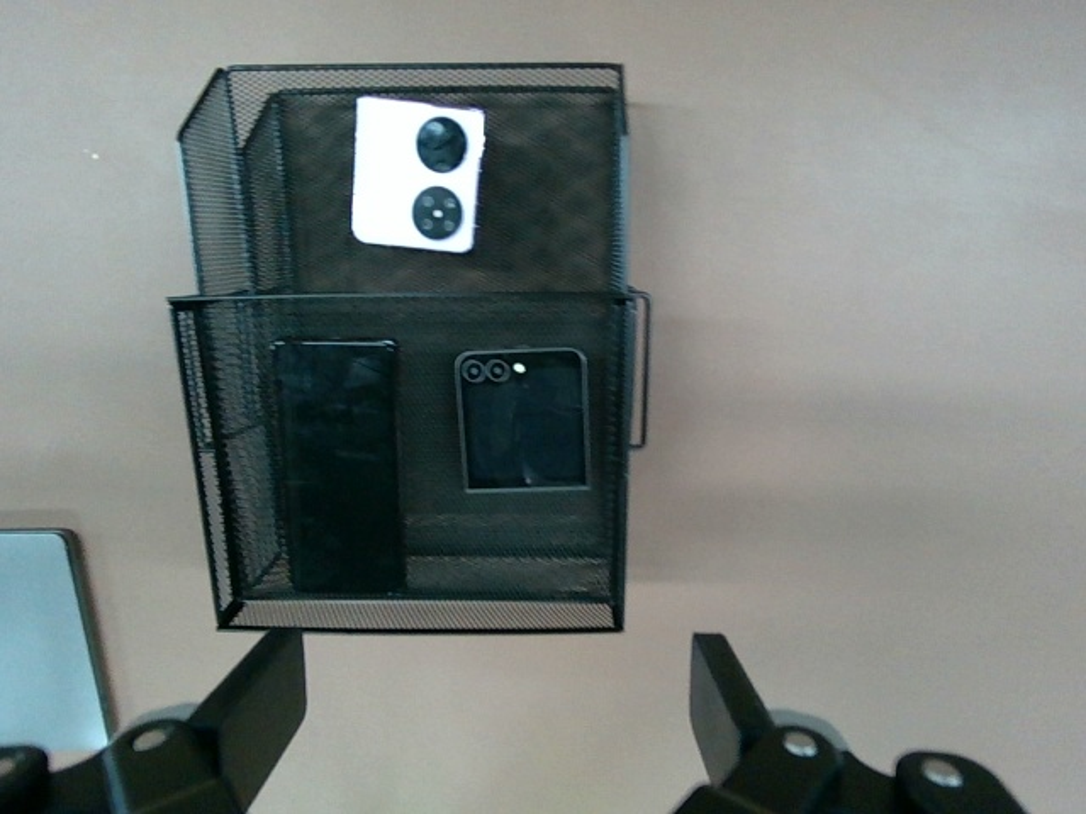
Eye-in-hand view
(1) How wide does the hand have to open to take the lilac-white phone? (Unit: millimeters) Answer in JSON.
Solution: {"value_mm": 75}
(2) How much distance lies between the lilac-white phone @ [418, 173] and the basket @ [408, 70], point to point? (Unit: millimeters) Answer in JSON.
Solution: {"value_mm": 105}
